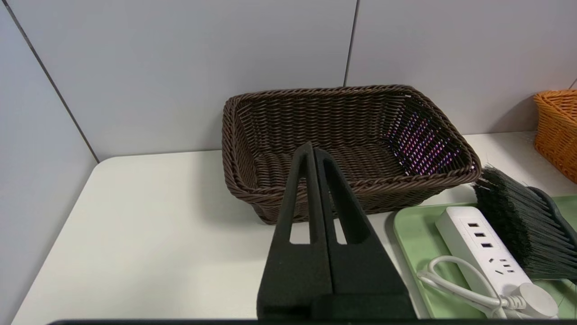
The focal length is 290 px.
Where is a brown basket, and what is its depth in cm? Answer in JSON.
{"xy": [351, 135], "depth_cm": 48.2}
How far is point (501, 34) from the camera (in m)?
0.412
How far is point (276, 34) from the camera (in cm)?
38.0
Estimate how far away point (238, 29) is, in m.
0.371
